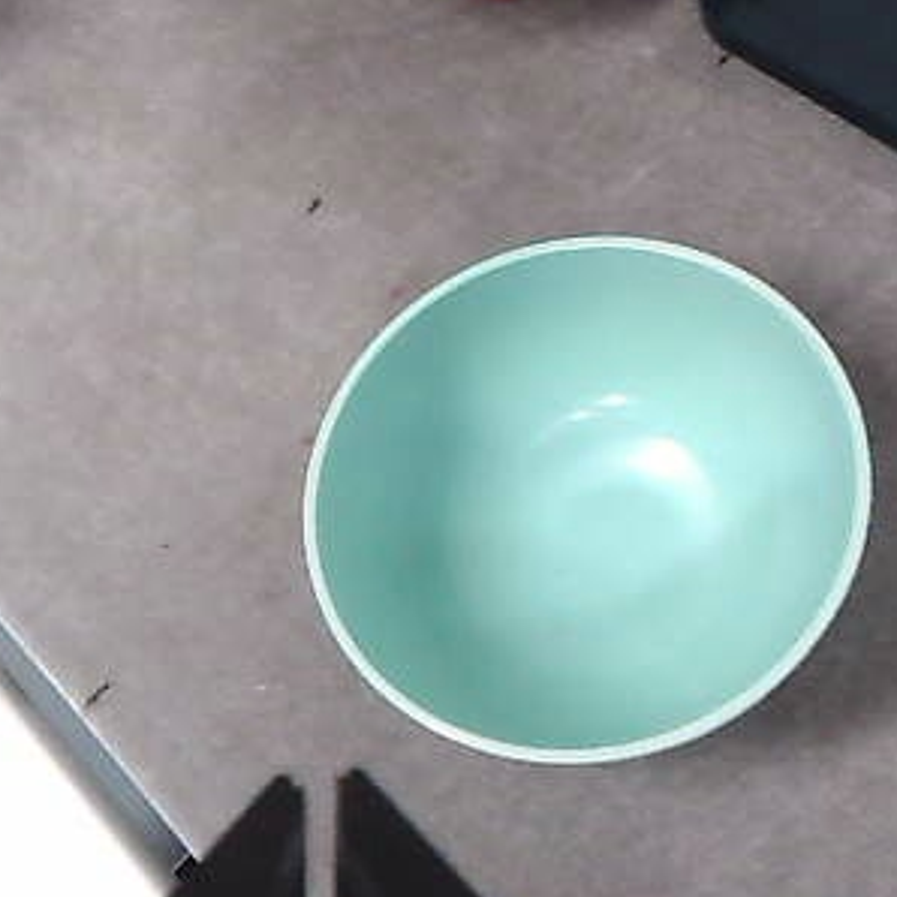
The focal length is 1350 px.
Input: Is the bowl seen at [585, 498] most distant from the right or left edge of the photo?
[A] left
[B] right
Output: A
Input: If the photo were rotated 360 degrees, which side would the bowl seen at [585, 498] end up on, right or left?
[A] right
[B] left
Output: A
